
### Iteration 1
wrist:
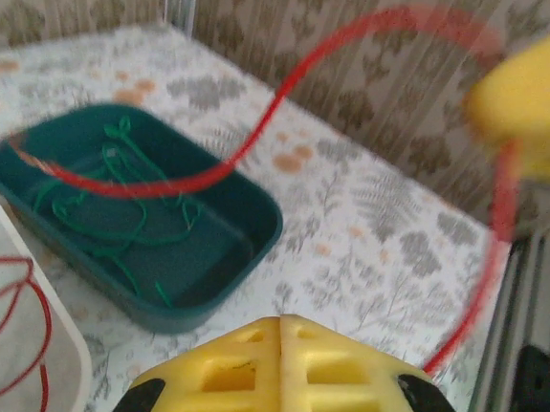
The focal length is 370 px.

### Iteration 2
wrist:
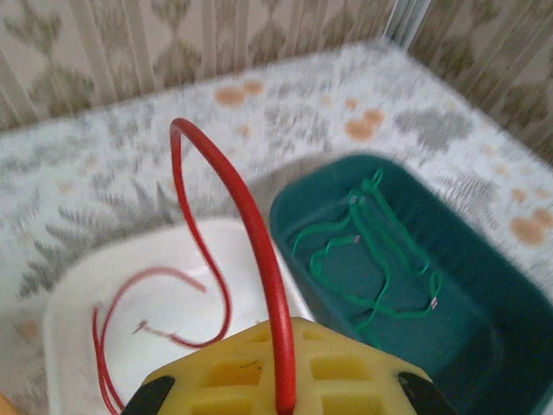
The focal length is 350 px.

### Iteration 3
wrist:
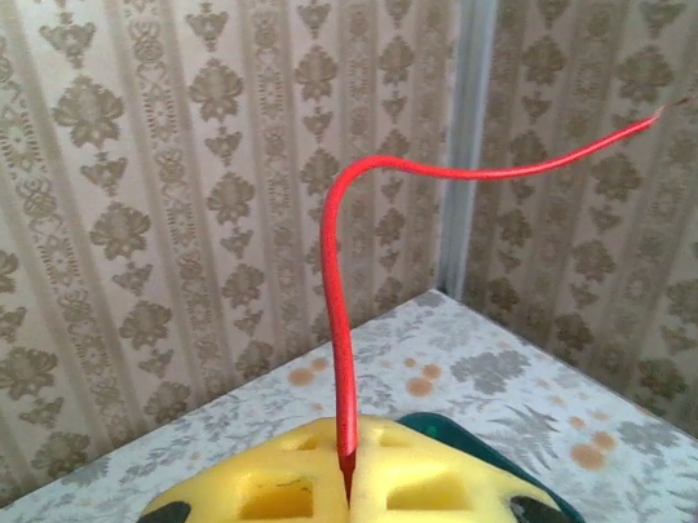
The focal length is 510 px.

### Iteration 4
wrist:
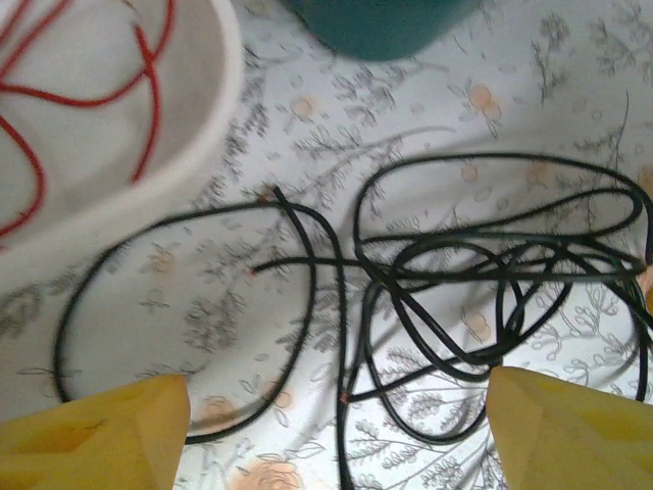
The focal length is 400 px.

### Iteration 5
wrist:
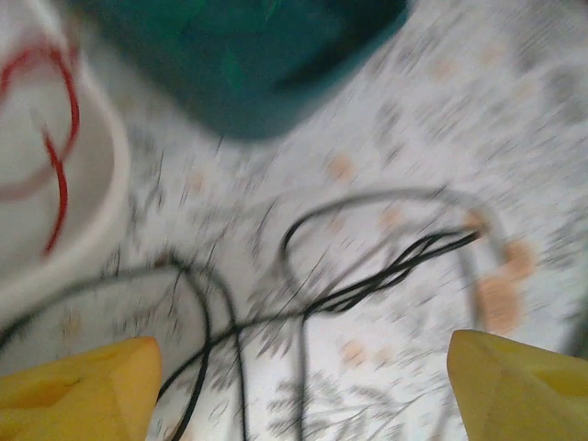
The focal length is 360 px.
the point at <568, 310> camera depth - 0.249 meters
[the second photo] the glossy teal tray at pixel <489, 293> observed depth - 0.316 meters
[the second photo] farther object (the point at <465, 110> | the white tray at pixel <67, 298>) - The point at <465, 110>
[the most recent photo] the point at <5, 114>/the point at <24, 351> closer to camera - The point at <24, 351>
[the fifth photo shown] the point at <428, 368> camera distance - 0.211 meters
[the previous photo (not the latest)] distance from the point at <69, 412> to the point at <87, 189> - 0.121 meters
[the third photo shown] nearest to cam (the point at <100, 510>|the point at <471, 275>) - The point at <100, 510>
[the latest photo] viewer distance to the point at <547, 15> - 0.353 meters
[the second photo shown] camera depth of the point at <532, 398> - 0.238 meters
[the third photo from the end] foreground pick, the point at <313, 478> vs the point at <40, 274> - The point at <313, 478>
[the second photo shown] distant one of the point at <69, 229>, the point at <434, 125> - The point at <434, 125>
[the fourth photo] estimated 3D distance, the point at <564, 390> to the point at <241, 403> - 0.130 meters
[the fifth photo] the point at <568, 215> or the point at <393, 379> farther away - The point at <568, 215>
